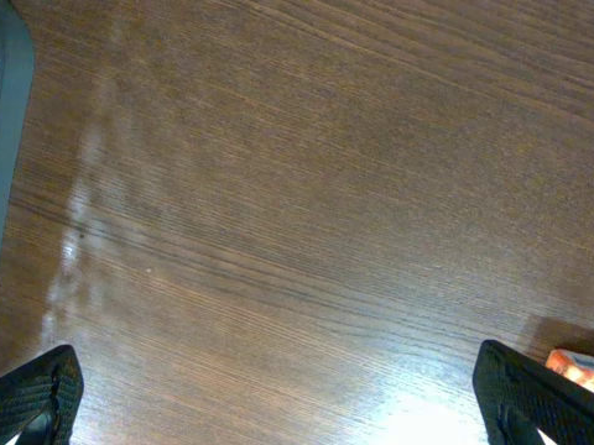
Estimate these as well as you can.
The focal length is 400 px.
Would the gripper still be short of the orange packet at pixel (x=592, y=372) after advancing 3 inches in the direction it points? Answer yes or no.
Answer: yes
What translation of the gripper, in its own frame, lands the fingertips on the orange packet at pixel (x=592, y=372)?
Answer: It's 0.186 metres to the right, 0.111 metres down and 0.103 metres forward.
